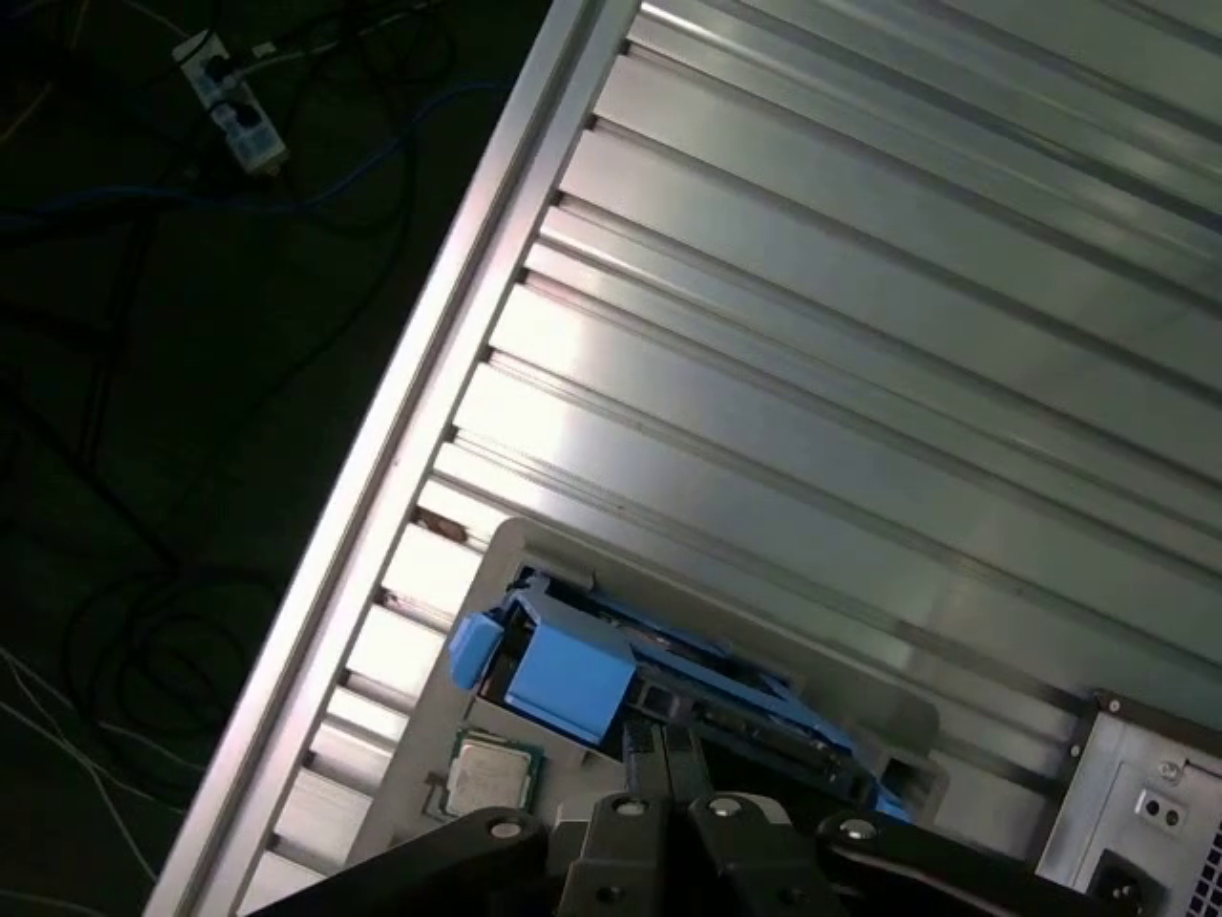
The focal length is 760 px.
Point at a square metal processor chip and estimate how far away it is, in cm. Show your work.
Location: (493, 768)
Edges: (449, 770), (531, 789)
Size in pixels = sqrt((531 - 449)^2 + (789 - 770)^2) = 84 px
Actual size ≈ 3.5 cm
Distance = focal length * actual size / size in pixels = 760 * 3.5 / 84 = 31.7 cm
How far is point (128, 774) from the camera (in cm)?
113.6
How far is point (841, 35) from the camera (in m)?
0.355
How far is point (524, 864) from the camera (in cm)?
10.2
